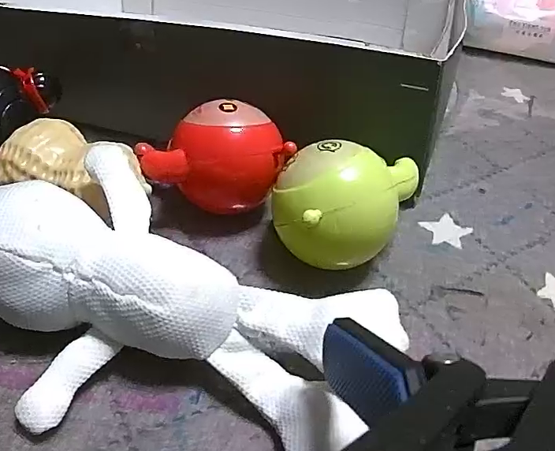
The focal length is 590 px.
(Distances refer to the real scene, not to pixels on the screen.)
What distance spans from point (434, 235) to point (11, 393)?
0.616 ft

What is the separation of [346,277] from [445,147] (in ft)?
0.424

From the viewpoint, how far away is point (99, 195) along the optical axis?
0.213 meters

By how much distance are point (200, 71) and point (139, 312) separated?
14.2cm

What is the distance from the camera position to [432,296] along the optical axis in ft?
0.758

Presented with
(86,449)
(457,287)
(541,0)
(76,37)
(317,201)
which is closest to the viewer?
(86,449)

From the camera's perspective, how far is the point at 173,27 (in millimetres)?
262

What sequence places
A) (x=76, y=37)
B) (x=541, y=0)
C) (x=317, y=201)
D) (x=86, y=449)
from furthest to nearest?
(x=541, y=0), (x=76, y=37), (x=317, y=201), (x=86, y=449)

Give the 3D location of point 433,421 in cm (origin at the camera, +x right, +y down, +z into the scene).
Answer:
(2.3, 2.8, 7.8)

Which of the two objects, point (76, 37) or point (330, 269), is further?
point (76, 37)

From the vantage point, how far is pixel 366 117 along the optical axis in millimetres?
260

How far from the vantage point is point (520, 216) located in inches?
10.91

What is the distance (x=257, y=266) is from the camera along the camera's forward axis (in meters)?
0.239

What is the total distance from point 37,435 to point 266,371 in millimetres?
75

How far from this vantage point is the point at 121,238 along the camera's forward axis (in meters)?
0.182

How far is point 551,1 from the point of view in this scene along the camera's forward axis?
0.430 meters

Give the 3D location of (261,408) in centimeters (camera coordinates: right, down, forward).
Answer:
(-0.3, 5.6, 17.6)

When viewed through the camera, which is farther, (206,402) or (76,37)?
(76,37)

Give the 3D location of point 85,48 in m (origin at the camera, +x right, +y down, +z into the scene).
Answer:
(-0.098, -0.092, 0.283)

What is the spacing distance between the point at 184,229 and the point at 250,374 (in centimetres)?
9.2

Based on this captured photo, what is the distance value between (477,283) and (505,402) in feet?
0.510

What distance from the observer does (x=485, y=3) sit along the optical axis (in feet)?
1.404

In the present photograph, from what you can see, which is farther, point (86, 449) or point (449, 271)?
point (449, 271)
